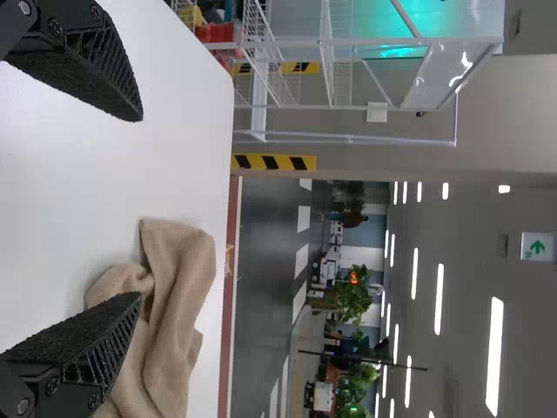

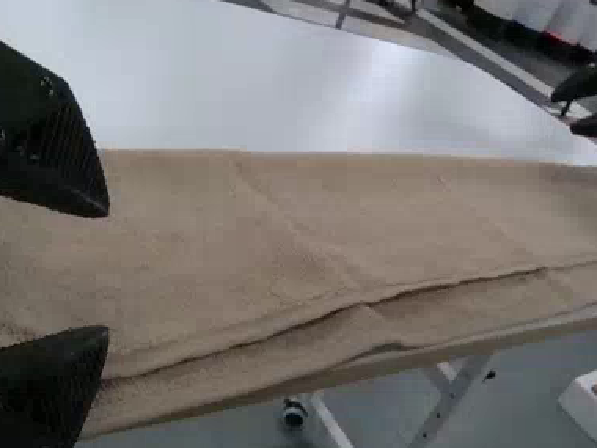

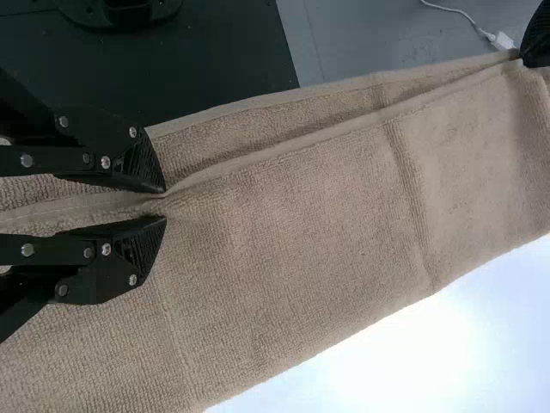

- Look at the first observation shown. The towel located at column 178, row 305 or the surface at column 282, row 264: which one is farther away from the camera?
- The surface at column 282, row 264
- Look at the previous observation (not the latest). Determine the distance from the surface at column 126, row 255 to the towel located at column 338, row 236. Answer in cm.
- 13.1 centimetres
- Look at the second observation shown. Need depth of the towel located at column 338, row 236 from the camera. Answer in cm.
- 36.5 centimetres
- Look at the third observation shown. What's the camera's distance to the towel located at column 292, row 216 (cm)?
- 22.4 centimetres
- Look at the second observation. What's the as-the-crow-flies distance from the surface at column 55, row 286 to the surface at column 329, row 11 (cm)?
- 572.9 centimetres
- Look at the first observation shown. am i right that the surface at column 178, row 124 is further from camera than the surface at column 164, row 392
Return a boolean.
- True
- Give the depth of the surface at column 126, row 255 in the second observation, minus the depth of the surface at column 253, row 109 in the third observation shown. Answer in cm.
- 6.5 centimetres
